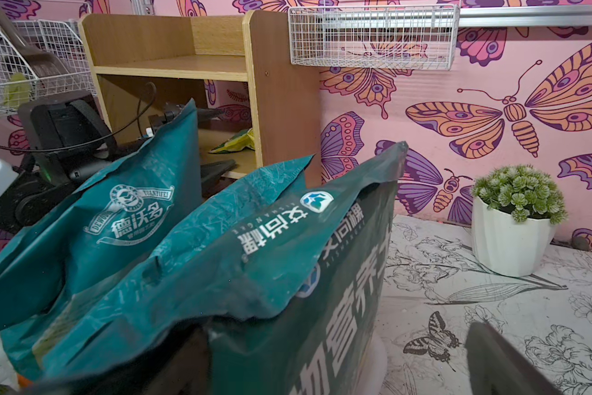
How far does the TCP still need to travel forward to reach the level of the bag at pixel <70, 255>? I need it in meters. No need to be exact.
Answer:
That'd be 0.11 m.
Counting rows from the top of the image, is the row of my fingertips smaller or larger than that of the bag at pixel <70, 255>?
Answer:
The row number is larger for the fingertips.
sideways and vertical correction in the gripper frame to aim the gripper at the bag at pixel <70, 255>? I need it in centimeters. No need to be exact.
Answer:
Shift 20 cm left and 7 cm down.
